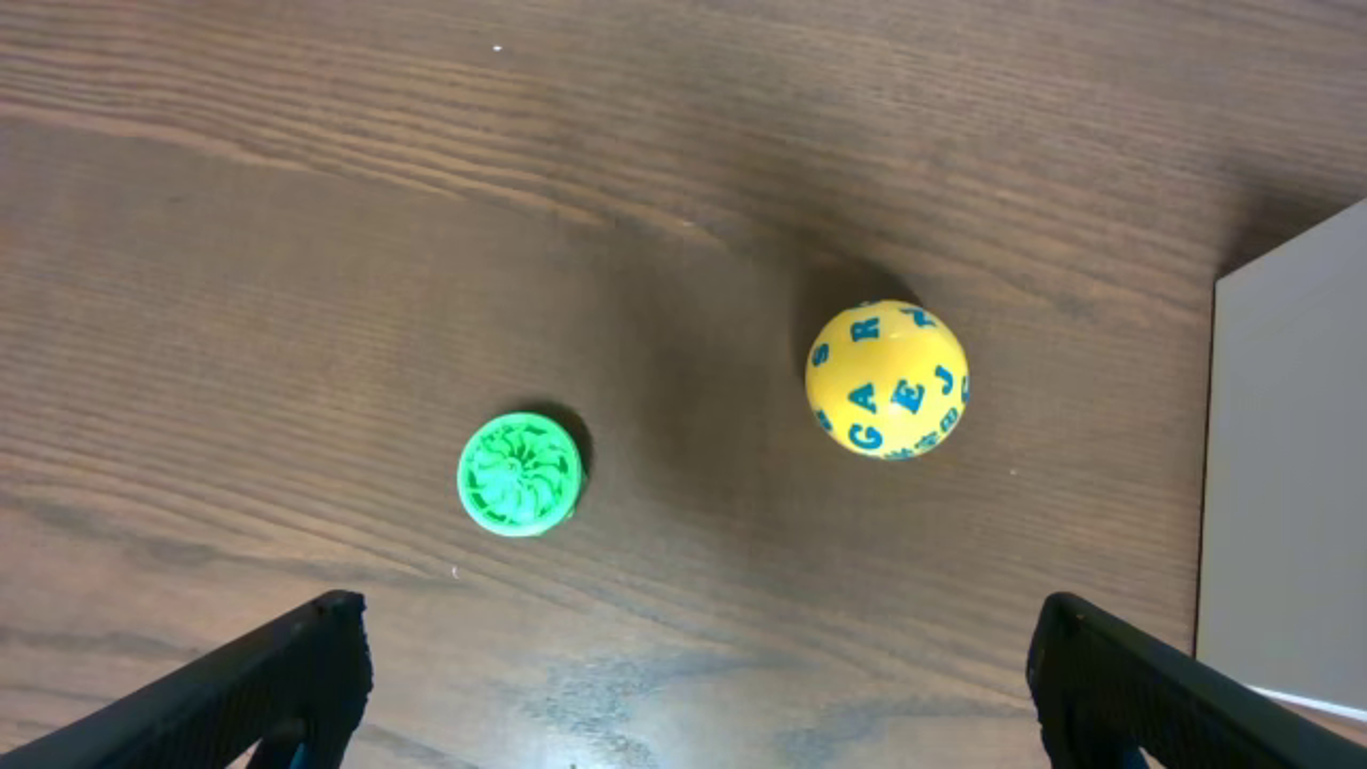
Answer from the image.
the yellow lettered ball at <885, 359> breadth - 6 centimetres
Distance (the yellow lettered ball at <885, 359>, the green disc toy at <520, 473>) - 15 centimetres
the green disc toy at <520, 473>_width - 5 centimetres
